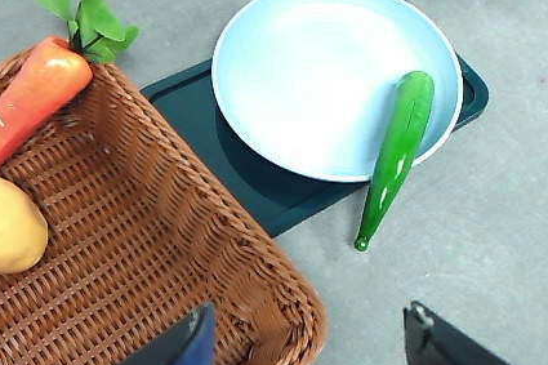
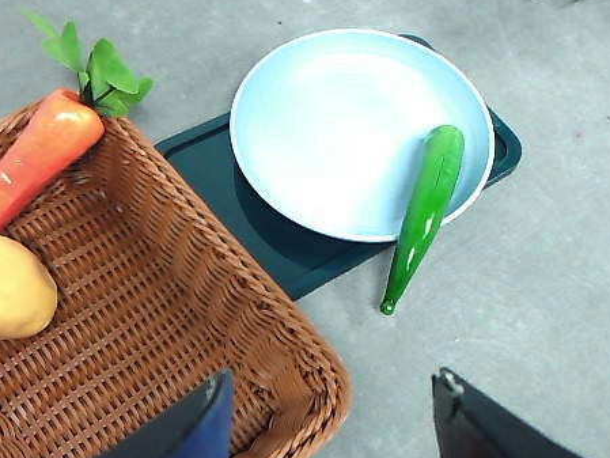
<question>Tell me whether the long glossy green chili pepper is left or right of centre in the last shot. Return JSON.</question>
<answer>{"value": "right"}</answer>
